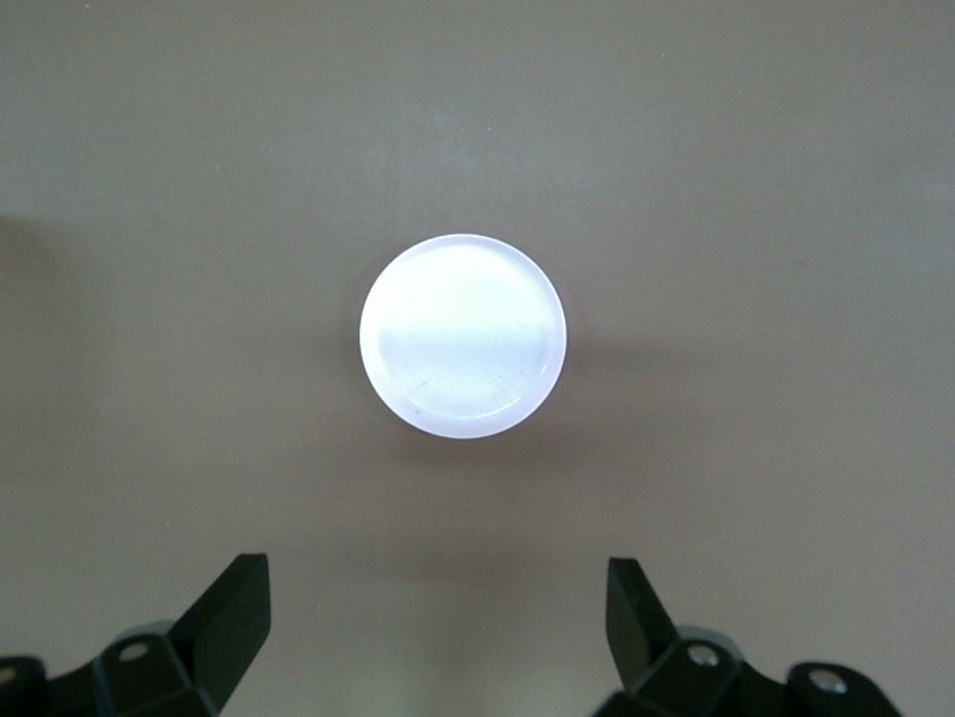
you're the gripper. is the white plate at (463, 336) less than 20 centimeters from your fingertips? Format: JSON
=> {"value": false}
